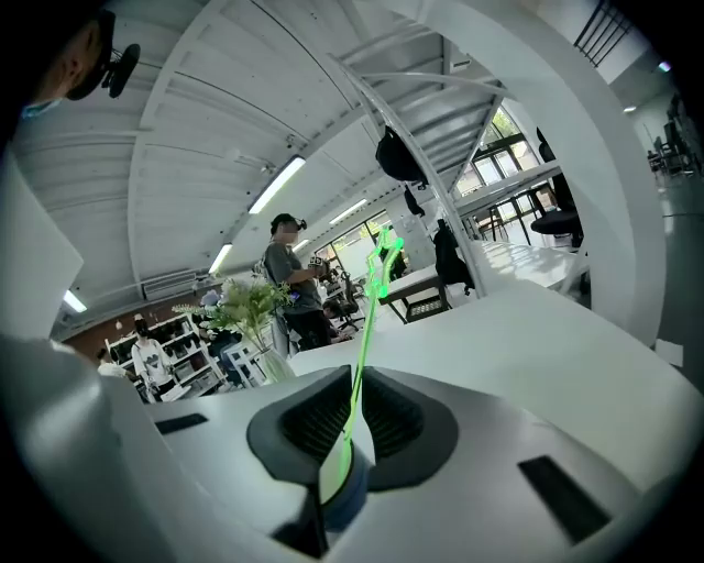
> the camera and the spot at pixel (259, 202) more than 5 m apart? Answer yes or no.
No.
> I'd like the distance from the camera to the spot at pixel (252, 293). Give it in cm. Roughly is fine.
About 34 cm.
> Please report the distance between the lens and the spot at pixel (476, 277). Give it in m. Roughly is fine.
About 0.49 m.
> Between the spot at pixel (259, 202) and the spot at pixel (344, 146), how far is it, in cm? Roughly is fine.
About 191 cm.
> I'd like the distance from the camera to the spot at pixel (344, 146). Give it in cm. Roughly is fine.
About 265 cm.
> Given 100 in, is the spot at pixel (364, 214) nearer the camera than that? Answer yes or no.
No.
